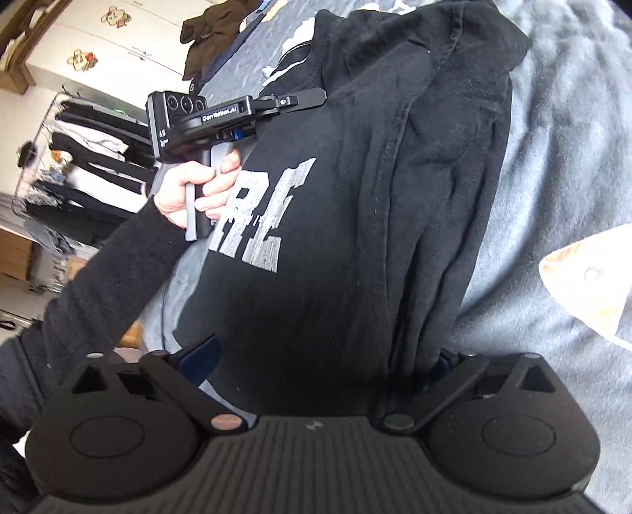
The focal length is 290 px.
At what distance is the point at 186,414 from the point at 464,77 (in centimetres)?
16.7

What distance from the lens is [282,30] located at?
42.7cm

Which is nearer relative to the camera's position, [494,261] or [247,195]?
[494,261]

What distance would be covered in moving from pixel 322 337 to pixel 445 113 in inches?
4.55

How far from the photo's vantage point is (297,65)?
22.7 cm

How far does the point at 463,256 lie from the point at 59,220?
2.332 m

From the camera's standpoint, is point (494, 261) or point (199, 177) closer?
point (494, 261)

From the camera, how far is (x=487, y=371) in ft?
0.255

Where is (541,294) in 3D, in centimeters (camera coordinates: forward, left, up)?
(9.1, -8.9, -0.9)

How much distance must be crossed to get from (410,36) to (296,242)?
0.145 meters

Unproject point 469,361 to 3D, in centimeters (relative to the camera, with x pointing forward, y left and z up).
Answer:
(8.2, -5.0, -2.9)

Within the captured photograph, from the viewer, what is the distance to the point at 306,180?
7.02 inches

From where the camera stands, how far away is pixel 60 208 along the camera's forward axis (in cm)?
151.8

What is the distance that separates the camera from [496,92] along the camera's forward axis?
0.100 metres

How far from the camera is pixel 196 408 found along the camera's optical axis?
6.5 centimetres

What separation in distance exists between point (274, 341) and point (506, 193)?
0.455ft

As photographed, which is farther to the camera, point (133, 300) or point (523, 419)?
point (133, 300)

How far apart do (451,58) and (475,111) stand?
0.036 metres

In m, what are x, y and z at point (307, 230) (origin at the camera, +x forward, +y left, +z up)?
(0.162, 0.003, 0.022)

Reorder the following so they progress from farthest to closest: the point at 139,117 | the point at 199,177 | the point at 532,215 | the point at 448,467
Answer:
the point at 139,117, the point at 199,177, the point at 532,215, the point at 448,467

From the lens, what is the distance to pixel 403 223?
0.383ft

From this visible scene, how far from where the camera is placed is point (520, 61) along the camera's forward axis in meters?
0.092

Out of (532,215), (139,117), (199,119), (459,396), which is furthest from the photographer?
(139,117)
